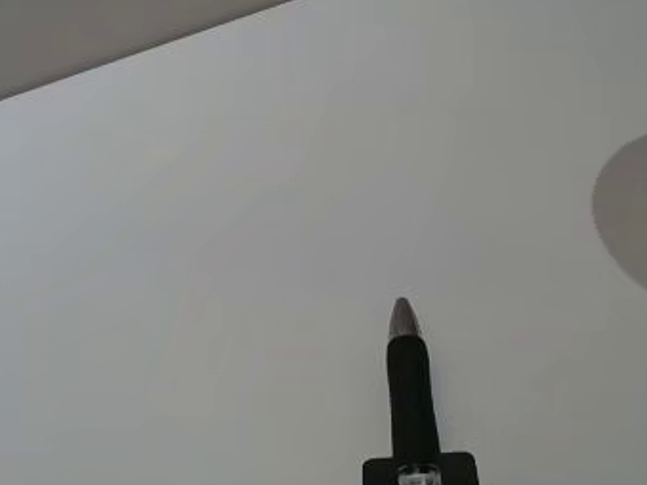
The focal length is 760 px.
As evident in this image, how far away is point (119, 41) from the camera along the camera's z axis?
330mm

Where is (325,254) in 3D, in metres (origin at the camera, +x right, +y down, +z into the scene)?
(0.001, 0.004, 0.238)

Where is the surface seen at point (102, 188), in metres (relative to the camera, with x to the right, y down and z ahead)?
(-0.077, -0.019, 0.269)

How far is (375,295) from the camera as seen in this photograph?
0.739 ft

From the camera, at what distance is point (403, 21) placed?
0.326m

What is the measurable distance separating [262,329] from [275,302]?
1.0 centimetres

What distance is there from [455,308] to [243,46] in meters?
0.163

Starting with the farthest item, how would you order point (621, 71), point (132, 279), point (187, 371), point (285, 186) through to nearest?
point (621, 71) → point (285, 186) → point (132, 279) → point (187, 371)

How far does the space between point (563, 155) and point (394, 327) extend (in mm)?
102

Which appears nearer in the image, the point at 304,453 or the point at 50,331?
the point at 304,453

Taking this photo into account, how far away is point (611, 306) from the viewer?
0.214 metres

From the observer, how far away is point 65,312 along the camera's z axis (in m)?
0.233

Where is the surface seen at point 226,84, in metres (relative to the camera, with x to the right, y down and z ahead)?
(-0.038, -0.063, 0.303)

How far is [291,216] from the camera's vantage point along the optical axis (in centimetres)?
25.0

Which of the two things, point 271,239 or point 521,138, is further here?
point 521,138

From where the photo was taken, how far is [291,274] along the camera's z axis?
0.234 meters

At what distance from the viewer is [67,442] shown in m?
0.203

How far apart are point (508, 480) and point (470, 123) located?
0.459 feet

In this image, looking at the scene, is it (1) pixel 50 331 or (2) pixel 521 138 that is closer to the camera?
(1) pixel 50 331

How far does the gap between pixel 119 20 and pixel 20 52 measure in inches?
1.64

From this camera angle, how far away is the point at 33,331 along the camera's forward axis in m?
0.229

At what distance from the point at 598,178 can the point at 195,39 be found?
0.181m

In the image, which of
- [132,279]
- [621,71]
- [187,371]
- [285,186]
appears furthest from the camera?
[621,71]
